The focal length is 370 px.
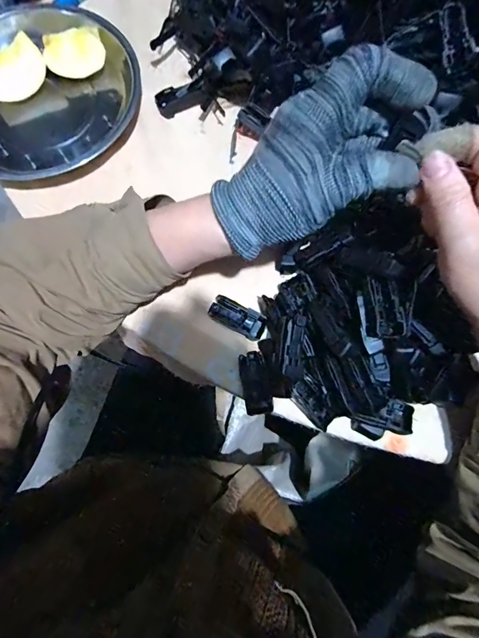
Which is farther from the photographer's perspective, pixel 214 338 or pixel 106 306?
pixel 214 338

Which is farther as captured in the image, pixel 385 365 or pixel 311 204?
pixel 385 365

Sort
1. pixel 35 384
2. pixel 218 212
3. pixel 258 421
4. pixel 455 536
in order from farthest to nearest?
pixel 258 421
pixel 455 536
pixel 35 384
pixel 218 212

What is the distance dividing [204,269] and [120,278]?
8.4 centimetres

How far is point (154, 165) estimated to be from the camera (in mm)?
351

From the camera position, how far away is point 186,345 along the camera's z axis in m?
0.304

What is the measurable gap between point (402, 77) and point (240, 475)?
0.438 meters

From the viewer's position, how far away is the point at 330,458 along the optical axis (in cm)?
55.6

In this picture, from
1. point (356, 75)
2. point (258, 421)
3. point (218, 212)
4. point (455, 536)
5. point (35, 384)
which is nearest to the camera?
point (356, 75)

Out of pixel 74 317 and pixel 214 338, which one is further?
pixel 214 338

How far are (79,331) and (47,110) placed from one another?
26.4 cm

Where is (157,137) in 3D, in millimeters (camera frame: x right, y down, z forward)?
(-78, -172, 354)

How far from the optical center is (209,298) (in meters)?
0.310

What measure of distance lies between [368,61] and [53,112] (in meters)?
0.340

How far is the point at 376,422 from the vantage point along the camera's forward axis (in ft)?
0.882

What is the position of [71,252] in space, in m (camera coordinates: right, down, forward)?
(-0.110, -0.044, 0.245)

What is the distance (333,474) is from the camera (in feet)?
1.745

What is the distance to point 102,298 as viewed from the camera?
0.833ft

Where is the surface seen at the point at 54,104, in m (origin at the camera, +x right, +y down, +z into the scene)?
(-0.191, -0.221, 0.386)

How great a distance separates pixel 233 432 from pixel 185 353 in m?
0.278

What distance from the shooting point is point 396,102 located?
0.194 metres

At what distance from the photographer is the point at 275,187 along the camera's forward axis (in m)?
0.203

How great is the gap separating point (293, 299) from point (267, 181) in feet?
0.392
